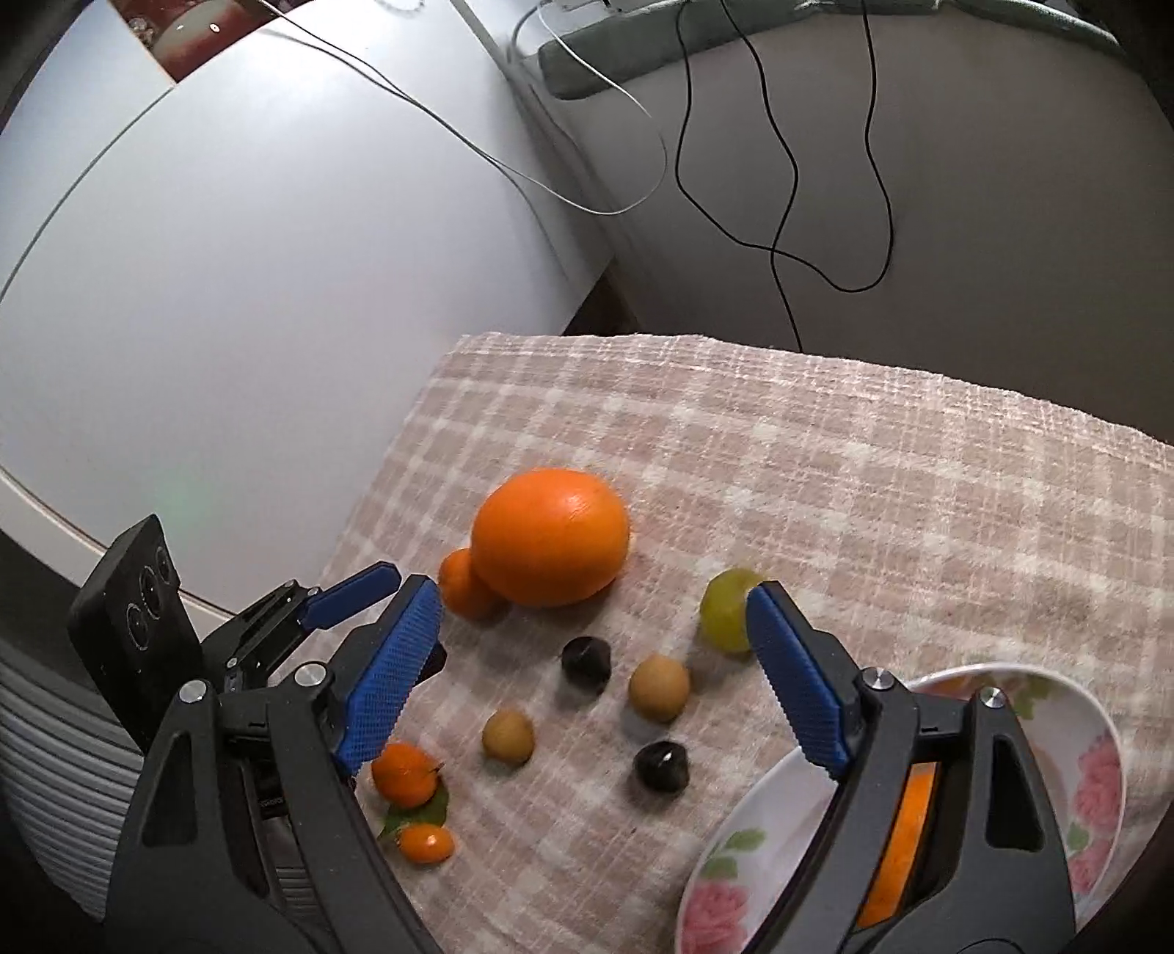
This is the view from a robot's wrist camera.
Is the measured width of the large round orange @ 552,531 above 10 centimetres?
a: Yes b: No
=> b
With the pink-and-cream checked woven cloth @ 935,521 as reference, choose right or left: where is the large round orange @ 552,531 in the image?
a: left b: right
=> a
